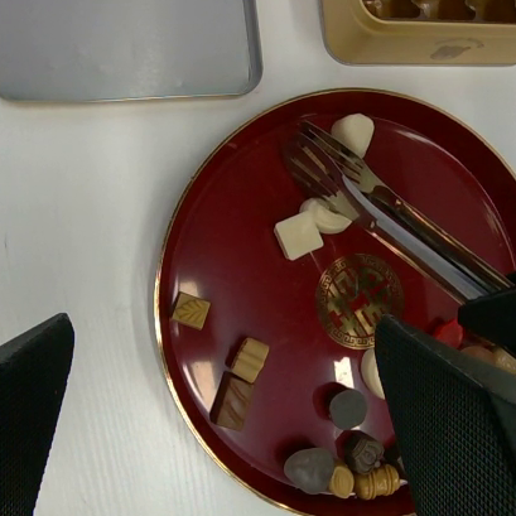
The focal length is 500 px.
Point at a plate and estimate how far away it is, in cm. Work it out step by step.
Pixel: (313, 307)
Edge pixels: (234, 477), (426, 104)
Apparent size = √((426 − 234)² + (477 − 104)²) = 420 px
Physical size ≈ 29.2 cm
Depth = focal length × physical size ÷ apparent size = 500 × 29.2 ÷ 420 = 34.8 cm
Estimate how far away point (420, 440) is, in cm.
11.6
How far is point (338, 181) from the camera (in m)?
0.323
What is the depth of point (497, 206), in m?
0.389
